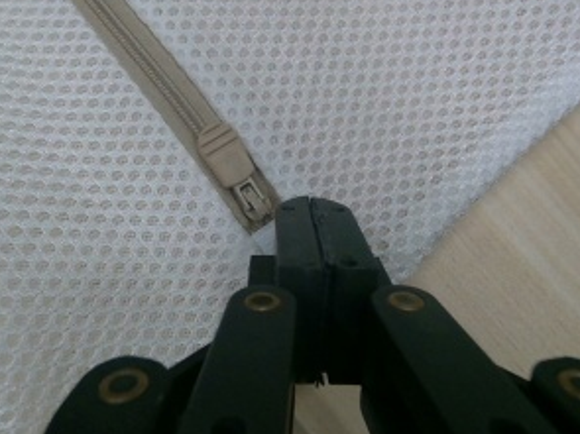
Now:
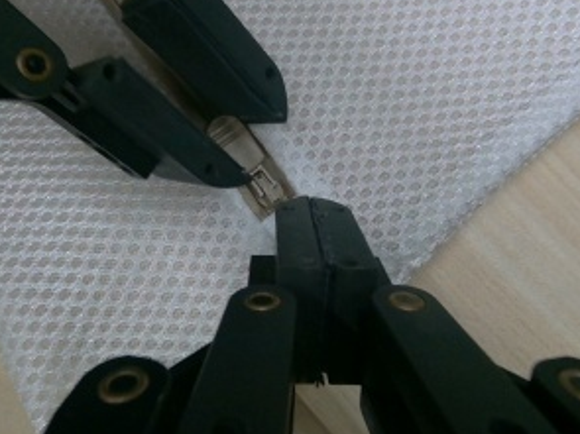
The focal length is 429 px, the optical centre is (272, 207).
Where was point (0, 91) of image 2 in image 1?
moved
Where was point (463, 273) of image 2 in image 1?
[505, 275]
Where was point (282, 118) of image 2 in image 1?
moved
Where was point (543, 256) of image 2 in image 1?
out of view
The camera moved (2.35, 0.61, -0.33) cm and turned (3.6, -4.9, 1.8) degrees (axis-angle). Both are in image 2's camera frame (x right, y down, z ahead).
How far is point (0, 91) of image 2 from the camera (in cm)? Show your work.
Same point in image 1: it moved, so can't triangulate
Depth by eye: about 6.8 cm
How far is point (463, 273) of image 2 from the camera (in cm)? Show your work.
Same point in image 1: (505, 275)
Lens distortion: small
With the camera's turn undone = (505, 275) rotated by (-3.6, 4.9, -1.8) degrees = (561, 299)
Parallax in x = 561 - 463 = 98 px
Pixels from centre = 561 - 272 = 289 px
Depth = (focal length * move right - pixels from centre * move ahead) / parallax = (429 * 2.35 - 289 * (-0.33)) / 98 = (1008.15 - (-95.37)) / 98 = 1103.52 / 98 = 11.3 cm
